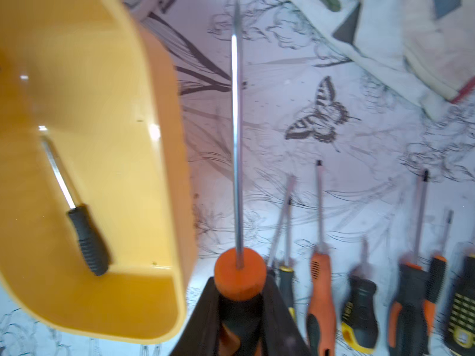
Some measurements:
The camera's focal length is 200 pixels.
Lengthwise, the dark handle at (x=95, y=255) comes in at around 7 cm.
The distance between the lens and the dark handle at (x=95, y=255) is 21 cm.
